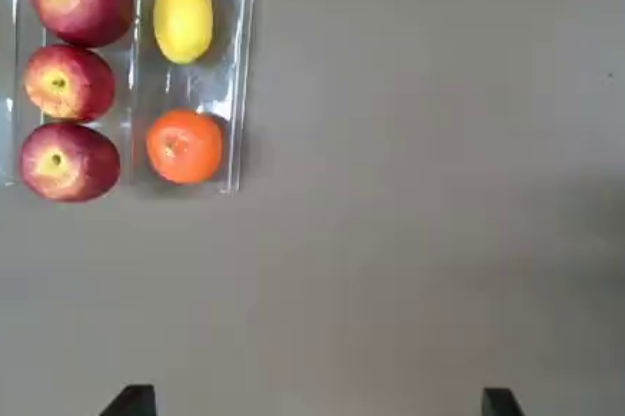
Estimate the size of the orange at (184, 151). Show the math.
Real size ~ 7.5 cm
Edges: (184, 109), (184, 183)
Size in pixels = 183 - 109 = 74 px
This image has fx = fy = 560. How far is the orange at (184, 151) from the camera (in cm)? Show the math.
Depth = focal length * real size / size in pixels = 560 * 7.5 / 74 = 56.8 cm
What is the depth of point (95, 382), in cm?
68.6
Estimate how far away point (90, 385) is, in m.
0.69
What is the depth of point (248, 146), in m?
0.62
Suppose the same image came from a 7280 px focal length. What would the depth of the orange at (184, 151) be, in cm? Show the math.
Depth = focal length * real size / size in pixels = 7280 * 7.5 / 74 = 737.8 cm
